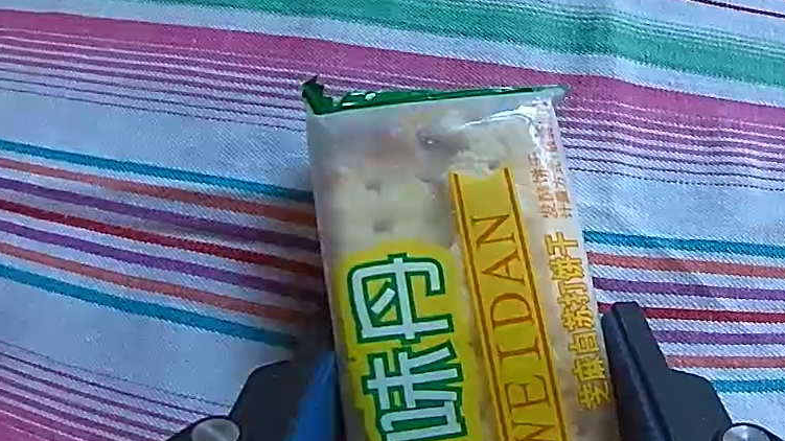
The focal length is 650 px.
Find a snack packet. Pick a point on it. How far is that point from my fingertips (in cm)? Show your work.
Where the fingertips would meet: at (483, 324), depth ≈ 12.9 cm
Snack packet: at (479, 402), depth ≈ 9.9 cm
Ahead = object depth − fingertip depth = 9.9 − 12.9 = -3.0 cm
Right of the fingertips ≈ -0.1 cm
Down from the fingertips ≈ 0.5 cm
Total distance = √(ahead² + right² + down²) = √((-3.0)² + (-0.1)² + 0.5²) = 3.0 cm
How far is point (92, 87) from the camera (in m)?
0.137
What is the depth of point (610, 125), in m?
0.146
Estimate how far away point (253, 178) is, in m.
0.133
